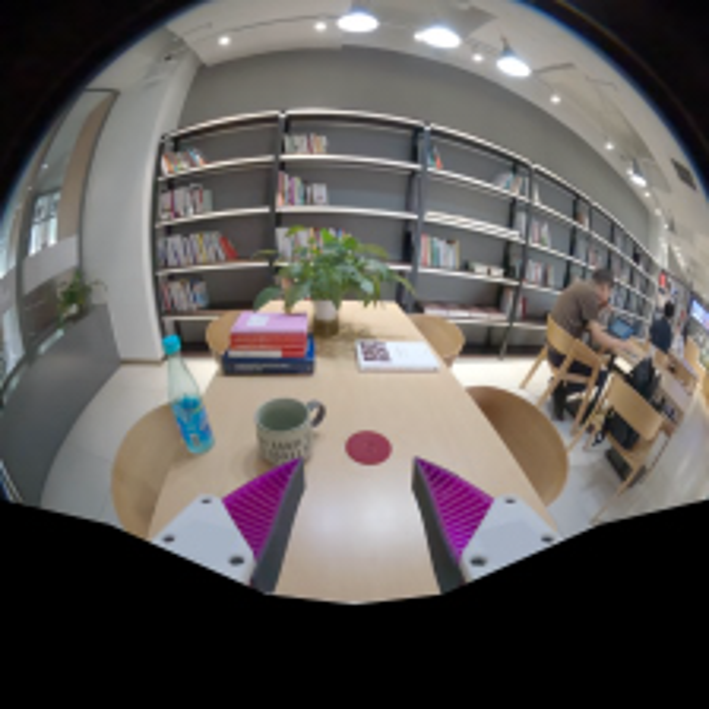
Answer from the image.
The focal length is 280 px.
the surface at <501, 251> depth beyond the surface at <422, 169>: 65 cm
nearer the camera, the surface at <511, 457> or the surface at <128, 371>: The surface at <511, 457>
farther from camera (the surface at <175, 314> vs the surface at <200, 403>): The surface at <175, 314>
